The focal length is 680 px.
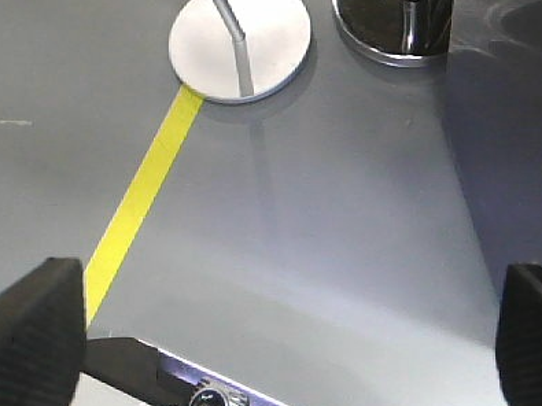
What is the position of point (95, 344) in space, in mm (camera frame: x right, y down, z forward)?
(-271, 218, 1087)

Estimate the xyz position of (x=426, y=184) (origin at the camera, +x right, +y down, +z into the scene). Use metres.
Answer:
(0.255, -0.030, 1.104)

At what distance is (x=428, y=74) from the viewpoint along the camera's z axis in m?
1.18

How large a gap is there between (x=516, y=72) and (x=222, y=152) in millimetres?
614

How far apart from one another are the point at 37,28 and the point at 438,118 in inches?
33.35

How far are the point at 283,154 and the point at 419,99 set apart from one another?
25.7 centimetres

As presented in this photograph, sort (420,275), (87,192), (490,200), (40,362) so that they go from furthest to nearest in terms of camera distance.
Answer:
(87,192) → (420,275) → (490,200) → (40,362)

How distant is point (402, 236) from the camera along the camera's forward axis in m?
1.08

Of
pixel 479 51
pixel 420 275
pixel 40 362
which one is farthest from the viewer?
pixel 420 275

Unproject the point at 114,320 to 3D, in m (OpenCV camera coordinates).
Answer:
(-0.256, 0.191, 1.145)

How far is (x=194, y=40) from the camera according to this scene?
1.28 m

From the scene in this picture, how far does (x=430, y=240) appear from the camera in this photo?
1071mm

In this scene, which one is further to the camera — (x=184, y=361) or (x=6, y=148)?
(x=6, y=148)

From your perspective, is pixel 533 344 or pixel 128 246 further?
pixel 128 246

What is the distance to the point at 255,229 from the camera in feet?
3.76

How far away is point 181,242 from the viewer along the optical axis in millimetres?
1169

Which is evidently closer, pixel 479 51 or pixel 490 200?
pixel 479 51

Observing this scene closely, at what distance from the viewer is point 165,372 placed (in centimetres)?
104.2

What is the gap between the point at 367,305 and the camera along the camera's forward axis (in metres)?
1.06

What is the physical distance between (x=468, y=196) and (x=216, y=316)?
0.45 m

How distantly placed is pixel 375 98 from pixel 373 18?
0.486 feet

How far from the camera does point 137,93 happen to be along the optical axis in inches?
50.76

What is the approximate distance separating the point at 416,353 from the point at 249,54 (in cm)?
60.3
